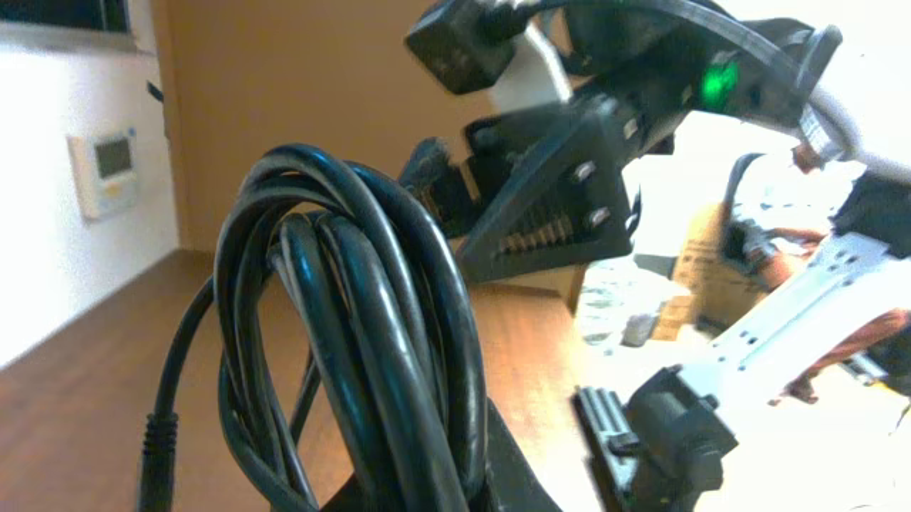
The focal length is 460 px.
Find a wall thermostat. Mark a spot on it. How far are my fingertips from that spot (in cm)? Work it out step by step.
Where the fingertips would meet: pixel (451, 420), depth ≈ 9.5 cm
Wall thermostat: pixel (103, 155), depth ≈ 69.2 cm
Forward = object depth - fingertip depth = 69.2 - 9.5 = 59.7 cm
Right of the fingertips ≈ -53.3 cm
Down from the fingertips ≈ -18.7 cm
Total distance = √(forward² + right² + down²) = √(59.7² + (-53.3)² + (-18.7)²) = 82.2 cm
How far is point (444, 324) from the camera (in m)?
0.079
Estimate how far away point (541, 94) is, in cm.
23.6
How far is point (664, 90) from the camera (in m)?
0.262
